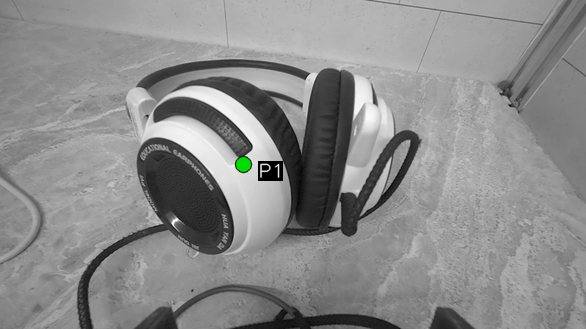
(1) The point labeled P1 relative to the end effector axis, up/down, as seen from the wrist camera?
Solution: In the wrist view, the vertical jog that puts the tool tip in line with the point labeled P1 is 36 millimeters up.
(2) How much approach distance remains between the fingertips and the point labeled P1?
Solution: The axial distance from the jaws to the point labeled P1 is 50 millimeters.
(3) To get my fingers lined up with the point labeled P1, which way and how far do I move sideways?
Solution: The off-center distance of the point labeled P1 from the gripper centerline is 25 millimeters left.
